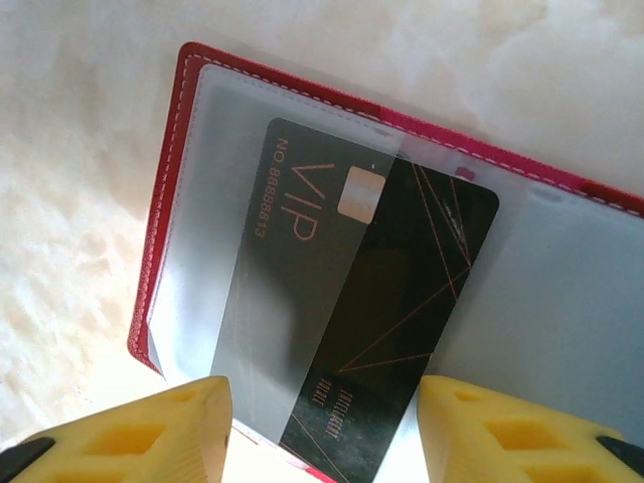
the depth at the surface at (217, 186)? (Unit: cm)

11.1

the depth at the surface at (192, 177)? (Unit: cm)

11.6

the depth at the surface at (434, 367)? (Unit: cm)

9.4

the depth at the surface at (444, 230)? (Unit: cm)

8.6

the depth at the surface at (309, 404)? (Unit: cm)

10.9

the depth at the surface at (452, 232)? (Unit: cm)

8.6

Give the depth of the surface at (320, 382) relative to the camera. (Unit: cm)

10.6

